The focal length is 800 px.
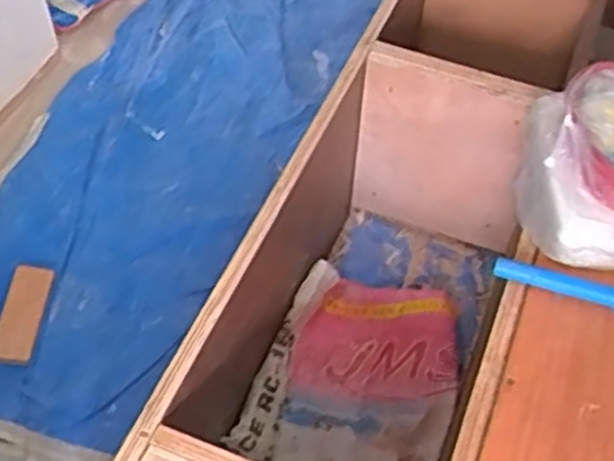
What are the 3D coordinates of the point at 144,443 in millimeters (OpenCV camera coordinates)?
(-146, 191, 717)

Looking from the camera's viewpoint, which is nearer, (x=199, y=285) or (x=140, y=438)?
(x=140, y=438)

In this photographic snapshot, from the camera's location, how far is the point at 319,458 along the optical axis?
103.2cm

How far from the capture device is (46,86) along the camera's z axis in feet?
4.752

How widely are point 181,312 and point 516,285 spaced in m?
0.505

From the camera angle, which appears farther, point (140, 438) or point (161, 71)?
point (161, 71)

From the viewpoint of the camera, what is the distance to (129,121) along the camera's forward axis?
4.520 ft

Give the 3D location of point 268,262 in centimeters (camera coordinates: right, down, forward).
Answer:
(-4.5, 3.7, 92.8)

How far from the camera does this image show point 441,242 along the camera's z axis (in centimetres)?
120.4

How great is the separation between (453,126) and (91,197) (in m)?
0.595

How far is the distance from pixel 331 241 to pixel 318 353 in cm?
21.5

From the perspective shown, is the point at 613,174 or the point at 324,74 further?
the point at 324,74

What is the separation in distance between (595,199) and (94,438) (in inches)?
26.77

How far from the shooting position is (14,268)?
3.854 ft

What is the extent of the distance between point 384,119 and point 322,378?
356 millimetres

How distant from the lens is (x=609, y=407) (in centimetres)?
71.0

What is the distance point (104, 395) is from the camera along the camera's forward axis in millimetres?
1056

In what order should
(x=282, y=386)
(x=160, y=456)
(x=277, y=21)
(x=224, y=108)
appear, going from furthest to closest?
1. (x=277, y=21)
2. (x=224, y=108)
3. (x=282, y=386)
4. (x=160, y=456)

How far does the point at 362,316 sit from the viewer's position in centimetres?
113.5

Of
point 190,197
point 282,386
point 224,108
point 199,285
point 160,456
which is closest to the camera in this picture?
point 160,456

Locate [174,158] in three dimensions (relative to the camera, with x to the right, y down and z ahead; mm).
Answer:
(-221, -119, 1351)

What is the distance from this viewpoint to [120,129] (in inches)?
54.07

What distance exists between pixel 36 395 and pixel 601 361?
718mm
